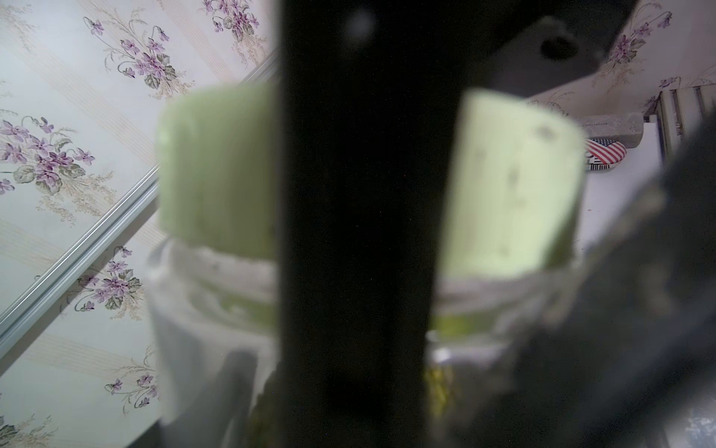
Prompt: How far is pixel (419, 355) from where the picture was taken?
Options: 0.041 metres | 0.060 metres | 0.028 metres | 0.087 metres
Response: 0.060 metres

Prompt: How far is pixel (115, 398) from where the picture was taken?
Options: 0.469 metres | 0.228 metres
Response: 0.469 metres

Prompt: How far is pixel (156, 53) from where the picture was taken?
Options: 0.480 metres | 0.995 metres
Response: 0.480 metres

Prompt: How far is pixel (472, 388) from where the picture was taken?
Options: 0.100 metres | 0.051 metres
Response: 0.051 metres

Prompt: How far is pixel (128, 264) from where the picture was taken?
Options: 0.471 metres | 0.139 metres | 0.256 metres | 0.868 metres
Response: 0.471 metres

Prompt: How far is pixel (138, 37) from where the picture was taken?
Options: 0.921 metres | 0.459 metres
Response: 0.459 metres

